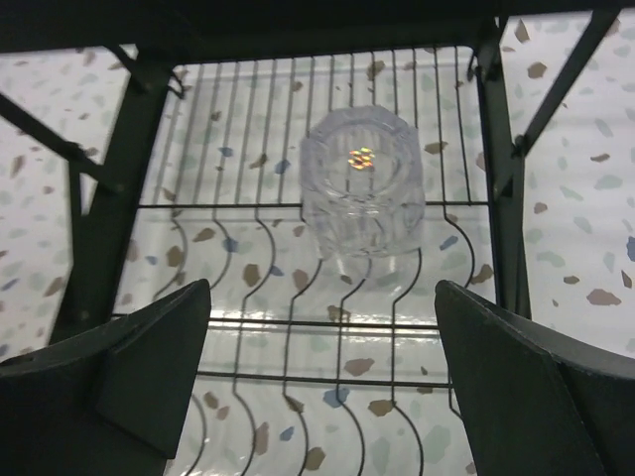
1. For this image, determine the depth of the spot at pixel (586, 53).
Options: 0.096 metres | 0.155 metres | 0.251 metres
0.155 metres
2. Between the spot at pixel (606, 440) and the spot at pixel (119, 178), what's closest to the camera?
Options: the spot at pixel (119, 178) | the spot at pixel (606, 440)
the spot at pixel (606, 440)
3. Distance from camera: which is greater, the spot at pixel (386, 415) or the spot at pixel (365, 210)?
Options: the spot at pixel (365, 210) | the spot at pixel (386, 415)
the spot at pixel (386, 415)
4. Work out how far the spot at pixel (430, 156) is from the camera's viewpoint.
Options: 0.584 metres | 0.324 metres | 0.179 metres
0.324 metres
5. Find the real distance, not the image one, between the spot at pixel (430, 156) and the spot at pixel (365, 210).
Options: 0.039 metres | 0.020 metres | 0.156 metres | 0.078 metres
0.156 metres
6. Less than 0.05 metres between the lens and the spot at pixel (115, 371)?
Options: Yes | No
No
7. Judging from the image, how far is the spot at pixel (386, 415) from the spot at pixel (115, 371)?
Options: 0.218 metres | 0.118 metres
0.218 metres
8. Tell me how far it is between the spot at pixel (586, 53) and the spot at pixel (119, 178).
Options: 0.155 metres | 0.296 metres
0.296 metres
